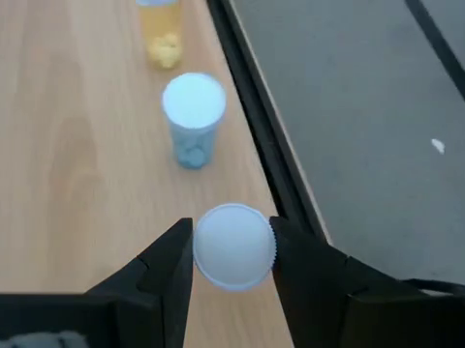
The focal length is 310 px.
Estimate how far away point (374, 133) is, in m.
1.200
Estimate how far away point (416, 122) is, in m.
1.220
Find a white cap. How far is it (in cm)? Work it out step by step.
Pixel: (232, 235)
Edges: (220, 287), (247, 206)
Span in the image = √((247 - 220)² + (287 - 206)²) = 85 px
True span ≈ 2.7 cm
Depth = focal length × true span / span in the image = 310 × 2.7 / 85 = 9.8 cm
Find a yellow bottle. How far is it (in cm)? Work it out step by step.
Pixel: (157, 23)
Edges: (143, 34), (181, 34)
Span in the image = 181 - 143 = 38 px
True span ≈ 2.2 cm
Depth = focal length × true span / span in the image = 310 × 2.2 / 38 = 17.9 cm
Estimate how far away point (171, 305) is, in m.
0.066
